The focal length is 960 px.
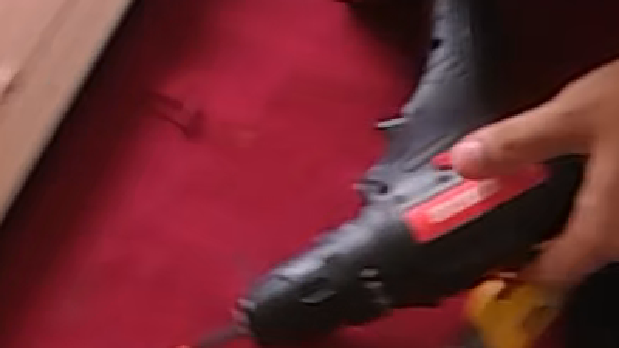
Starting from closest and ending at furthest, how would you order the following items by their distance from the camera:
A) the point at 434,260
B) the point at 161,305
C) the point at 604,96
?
the point at 604,96 < the point at 434,260 < the point at 161,305

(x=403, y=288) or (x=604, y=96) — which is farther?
(x=403, y=288)

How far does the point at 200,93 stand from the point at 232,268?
9.8cm

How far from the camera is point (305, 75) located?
532mm

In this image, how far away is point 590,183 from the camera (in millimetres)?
387

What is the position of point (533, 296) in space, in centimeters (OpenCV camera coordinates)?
(10.6, 5.8, 46.8)

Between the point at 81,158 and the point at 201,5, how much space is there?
0.11 m

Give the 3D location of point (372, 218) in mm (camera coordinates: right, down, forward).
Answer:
(28, 20, 438)

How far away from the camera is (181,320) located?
485 mm

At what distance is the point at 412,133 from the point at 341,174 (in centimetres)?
6.7

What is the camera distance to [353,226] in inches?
17.34

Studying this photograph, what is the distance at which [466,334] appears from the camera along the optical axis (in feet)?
1.56

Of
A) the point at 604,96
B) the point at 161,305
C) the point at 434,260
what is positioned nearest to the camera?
the point at 604,96

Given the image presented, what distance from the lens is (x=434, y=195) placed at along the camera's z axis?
433mm

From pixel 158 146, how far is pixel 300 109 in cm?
8.0

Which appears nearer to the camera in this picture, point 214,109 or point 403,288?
point 403,288

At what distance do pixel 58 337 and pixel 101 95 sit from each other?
13.0 cm

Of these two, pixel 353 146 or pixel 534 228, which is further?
pixel 353 146

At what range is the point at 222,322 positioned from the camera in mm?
489

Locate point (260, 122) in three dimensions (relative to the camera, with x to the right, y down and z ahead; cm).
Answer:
(-2.6, -2.8, 52.2)

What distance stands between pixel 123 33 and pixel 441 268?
22.8cm

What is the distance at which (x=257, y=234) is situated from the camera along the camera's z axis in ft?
1.65

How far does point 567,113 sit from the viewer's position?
39.2cm
